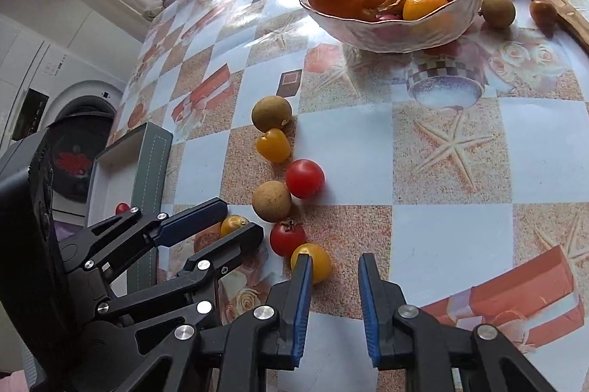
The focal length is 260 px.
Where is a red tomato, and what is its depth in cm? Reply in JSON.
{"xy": [305, 179], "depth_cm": 14.4}
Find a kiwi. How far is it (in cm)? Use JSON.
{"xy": [272, 113], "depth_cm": 16.1}
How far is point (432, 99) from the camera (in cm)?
14.3
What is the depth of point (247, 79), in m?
0.211
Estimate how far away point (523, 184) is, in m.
0.113
